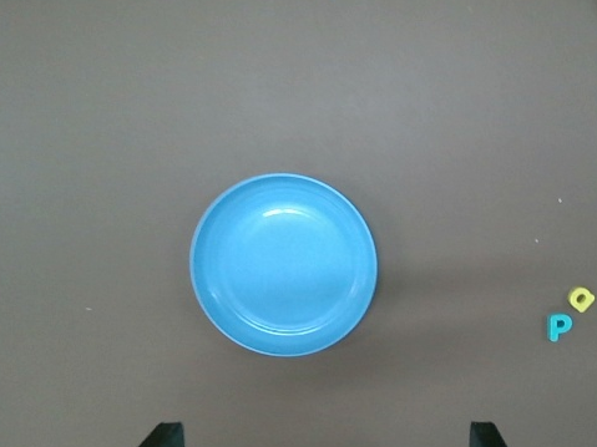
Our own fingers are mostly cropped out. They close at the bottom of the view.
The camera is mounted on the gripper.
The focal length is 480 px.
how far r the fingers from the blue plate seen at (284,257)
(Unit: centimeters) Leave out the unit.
37.7
